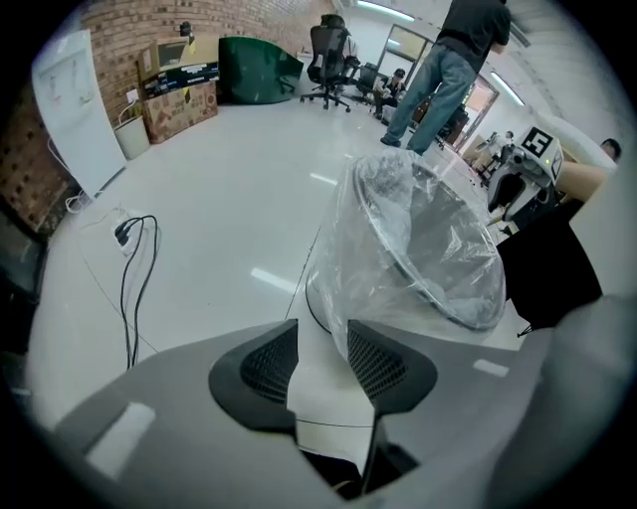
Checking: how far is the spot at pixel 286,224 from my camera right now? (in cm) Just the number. 46.5
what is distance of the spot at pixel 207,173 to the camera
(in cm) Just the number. 51.0
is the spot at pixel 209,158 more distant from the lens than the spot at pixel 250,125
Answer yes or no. no
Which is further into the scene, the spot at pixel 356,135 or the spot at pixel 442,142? spot at pixel 442,142
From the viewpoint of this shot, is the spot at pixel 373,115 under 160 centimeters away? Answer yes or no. no
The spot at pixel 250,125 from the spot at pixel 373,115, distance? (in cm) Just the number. 249.1
